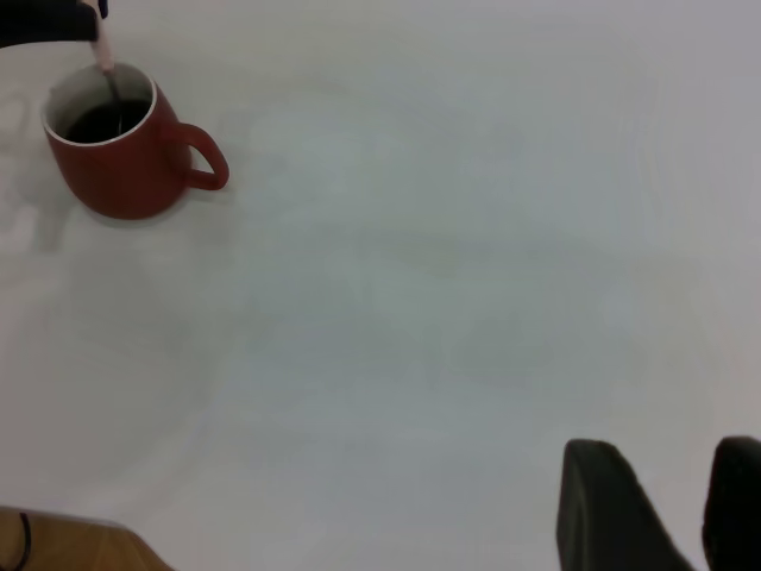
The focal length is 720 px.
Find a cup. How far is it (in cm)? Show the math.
Pixel: (119, 162)
Edges: (105, 74), (161, 212)
Size in pixels = √((161 − 105)² + (212 − 74)²) = 149 px
Actual size ≈ 10.8 cm
Distance = focal length × actual size ÷ size in pixels = 720 × 10.8 ÷ 149 = 52.2 cm
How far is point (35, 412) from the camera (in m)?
0.496
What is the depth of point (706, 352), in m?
0.523
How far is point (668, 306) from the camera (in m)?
0.541
